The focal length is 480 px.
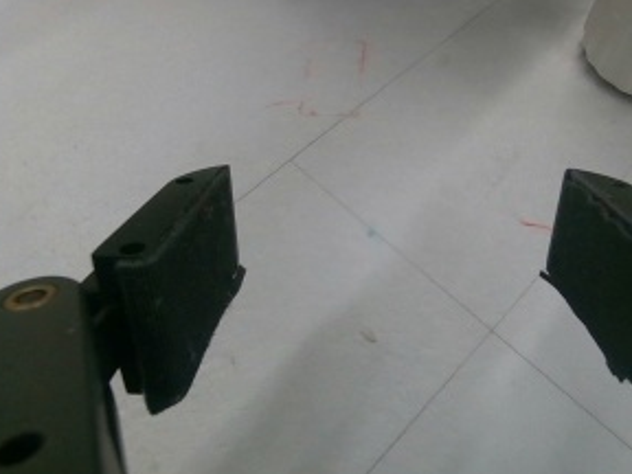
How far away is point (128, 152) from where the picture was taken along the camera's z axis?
0.19m

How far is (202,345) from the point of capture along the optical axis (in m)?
0.09

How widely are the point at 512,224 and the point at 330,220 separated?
63 millimetres

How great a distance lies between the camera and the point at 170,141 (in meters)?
0.19

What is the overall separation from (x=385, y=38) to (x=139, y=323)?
0.17 meters

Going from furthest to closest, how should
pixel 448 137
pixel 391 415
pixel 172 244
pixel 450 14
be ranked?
1. pixel 450 14
2. pixel 448 137
3. pixel 391 415
4. pixel 172 244

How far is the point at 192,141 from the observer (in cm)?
18.6

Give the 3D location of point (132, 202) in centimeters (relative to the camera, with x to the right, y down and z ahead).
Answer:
(-6.4, -1.2, 17.5)

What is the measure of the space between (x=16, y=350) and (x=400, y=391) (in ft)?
0.32

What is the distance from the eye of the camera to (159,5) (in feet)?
0.74

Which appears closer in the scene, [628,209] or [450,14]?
[628,209]

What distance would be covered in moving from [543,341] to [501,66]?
117 millimetres

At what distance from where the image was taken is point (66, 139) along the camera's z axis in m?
0.19

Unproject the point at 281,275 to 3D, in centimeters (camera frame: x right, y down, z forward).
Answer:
(-1.1, 1.3, 15.7)

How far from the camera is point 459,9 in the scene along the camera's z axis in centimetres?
21.0

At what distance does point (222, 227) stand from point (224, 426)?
0.213 feet

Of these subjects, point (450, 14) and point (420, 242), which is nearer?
point (420, 242)

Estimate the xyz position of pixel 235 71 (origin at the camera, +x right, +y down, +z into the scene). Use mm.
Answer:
(-33, -69, 203)

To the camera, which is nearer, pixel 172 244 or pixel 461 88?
pixel 172 244

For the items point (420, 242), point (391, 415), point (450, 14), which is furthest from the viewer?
point (450, 14)

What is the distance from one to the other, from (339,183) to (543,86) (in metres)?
0.10

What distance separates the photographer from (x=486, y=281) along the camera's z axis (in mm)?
149

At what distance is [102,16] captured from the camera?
22.6cm
